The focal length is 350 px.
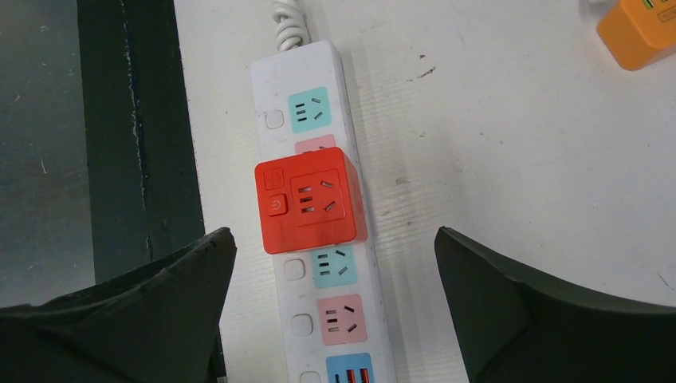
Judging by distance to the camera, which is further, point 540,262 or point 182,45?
point 182,45

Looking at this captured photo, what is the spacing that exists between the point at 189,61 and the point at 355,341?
12.20 inches

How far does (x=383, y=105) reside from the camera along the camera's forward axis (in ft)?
0.976

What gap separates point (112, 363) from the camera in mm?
70

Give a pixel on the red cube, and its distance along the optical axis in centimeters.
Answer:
(307,200), 21.2 centimeters

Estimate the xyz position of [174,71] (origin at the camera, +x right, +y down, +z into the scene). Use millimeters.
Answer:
(-169, -127, 353)

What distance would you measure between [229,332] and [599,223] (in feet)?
1.014

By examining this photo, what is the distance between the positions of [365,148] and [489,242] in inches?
4.94

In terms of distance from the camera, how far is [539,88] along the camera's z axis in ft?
0.892

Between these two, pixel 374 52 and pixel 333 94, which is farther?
pixel 374 52

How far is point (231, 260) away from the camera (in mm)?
147

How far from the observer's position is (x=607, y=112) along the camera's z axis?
0.259 m

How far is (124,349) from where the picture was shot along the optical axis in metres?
0.074

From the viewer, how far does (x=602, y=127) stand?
0.848 feet

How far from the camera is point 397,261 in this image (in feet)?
0.914

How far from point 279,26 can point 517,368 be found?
30.4 centimetres

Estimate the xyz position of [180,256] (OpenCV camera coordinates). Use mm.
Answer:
(-51, 20, 110)

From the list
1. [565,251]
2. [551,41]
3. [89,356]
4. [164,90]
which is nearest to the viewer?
[89,356]
